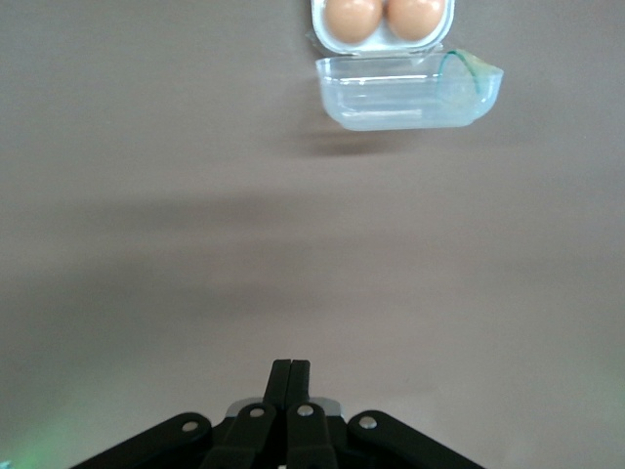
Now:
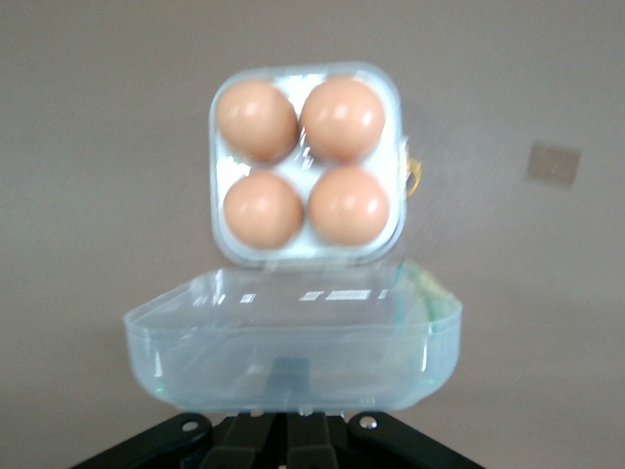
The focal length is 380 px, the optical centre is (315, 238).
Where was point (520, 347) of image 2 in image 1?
[511, 120]
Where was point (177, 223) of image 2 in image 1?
[270, 26]
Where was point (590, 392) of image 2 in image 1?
[549, 149]
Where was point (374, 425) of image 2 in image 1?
on the gripper
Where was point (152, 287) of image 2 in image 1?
[254, 81]
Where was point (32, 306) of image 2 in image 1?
[160, 98]
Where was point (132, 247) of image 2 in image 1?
[235, 48]
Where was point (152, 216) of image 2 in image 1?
[249, 20]
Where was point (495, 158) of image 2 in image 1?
out of view
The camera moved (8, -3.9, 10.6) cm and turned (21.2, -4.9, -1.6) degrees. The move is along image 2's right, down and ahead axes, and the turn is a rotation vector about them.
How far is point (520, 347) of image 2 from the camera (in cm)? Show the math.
Match in image 1: (511, 120)
Lens distortion: small
Corrected for the turn = (511, 120) rotated by (-21.2, 4.9, 1.6) degrees = (546, 268)
Disparity in y = 268 - 347 = -79 px
Pixels from centre = 268 - 238 = 30 px
Depth = (focal length * move down - pixels from centre * move ahead) / disparity = (380 * (-3.9) - 30 * 10.6) / (-79) = (-1482 - 318) / (-79) = -1800 / (-79) = 22.8 cm
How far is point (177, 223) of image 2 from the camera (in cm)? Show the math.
Match in image 1: (270, 26)
Lens distortion: small
Corrected for the turn = (270, 26) rotated by (-21.2, 4.9, 1.6) degrees = (310, 185)
Disparity in x = 310 - 177 = 133 px
Pixels from centre = 310 - 315 = -5 px
Depth = (focal length * move right - pixels from centre * move ahead) / disparity = (380 * 8 - (-5) * 10.6) / 133 = (3040 - (-53)) / 133 = 3093 / 133 = 23.3 cm
